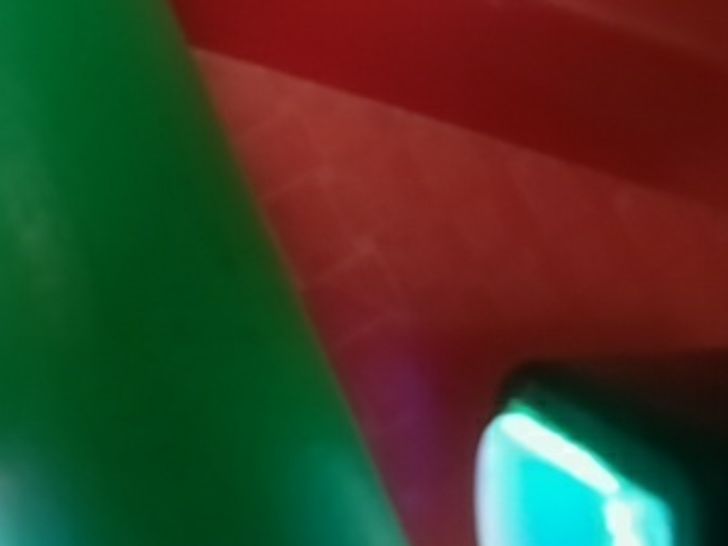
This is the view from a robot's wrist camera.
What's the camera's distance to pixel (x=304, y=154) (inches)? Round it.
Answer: Close to 3 in.
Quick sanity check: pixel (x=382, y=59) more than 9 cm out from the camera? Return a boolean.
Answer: False
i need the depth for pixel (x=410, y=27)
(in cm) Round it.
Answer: Somewhere near 6 cm.
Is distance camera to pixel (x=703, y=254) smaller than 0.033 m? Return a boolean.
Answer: False
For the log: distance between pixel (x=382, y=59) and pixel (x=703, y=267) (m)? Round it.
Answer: Around 0.04 m.
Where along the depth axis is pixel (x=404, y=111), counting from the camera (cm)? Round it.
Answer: Close to 7 cm.
